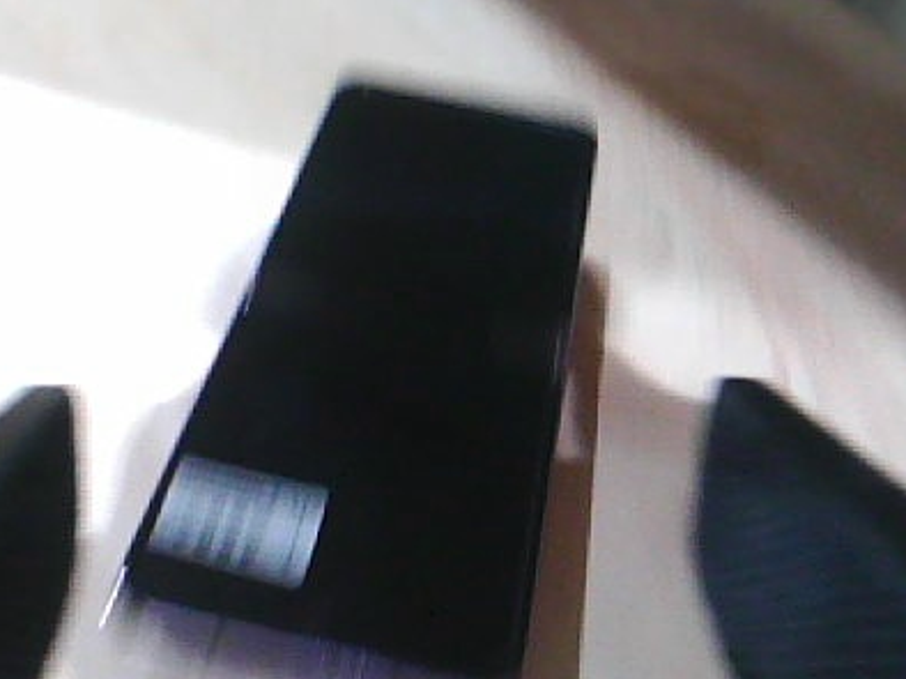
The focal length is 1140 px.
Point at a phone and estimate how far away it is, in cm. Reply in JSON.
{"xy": [382, 367], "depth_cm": 25.4}
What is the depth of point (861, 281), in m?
0.295
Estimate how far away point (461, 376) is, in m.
0.254
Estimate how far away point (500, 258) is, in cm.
28.2
